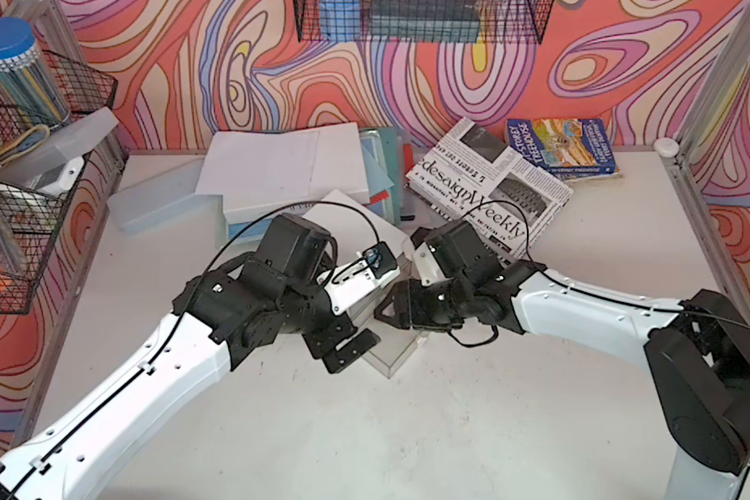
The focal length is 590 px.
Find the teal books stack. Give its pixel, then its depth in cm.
(390, 180), 111.6 cm
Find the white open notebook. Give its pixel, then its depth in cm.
(259, 175), 110.9 cm
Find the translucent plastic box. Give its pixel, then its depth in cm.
(154, 191), 116.1 cm
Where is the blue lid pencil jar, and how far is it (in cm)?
(6, 44), 70.3 cm
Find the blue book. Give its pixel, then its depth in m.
(577, 147), 1.164 m
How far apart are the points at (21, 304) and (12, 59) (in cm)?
29.5
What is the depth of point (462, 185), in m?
1.071
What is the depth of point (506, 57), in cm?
111.4
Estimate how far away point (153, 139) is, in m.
1.243
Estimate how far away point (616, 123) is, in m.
1.230
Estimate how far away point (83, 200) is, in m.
1.145
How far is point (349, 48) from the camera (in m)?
1.093
